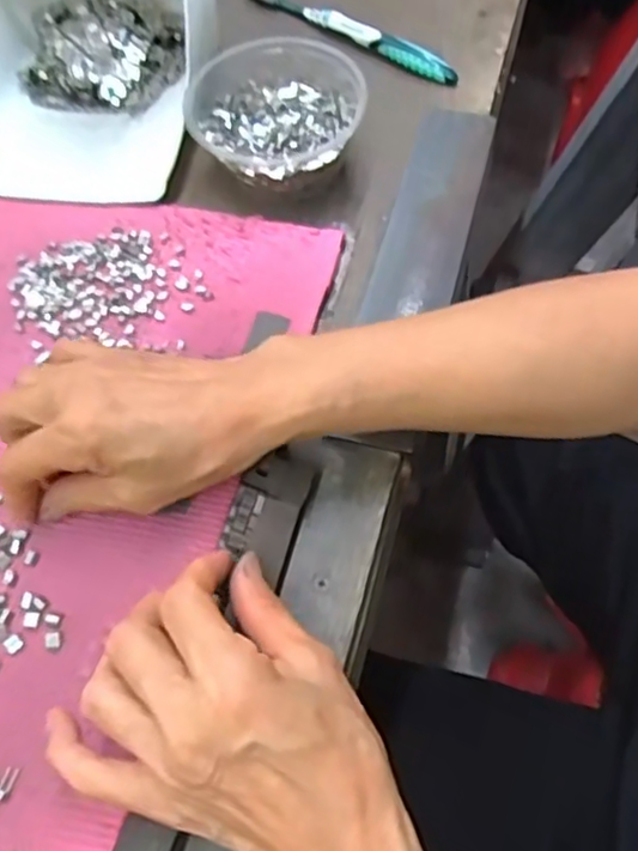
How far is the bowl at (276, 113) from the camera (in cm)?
46.1
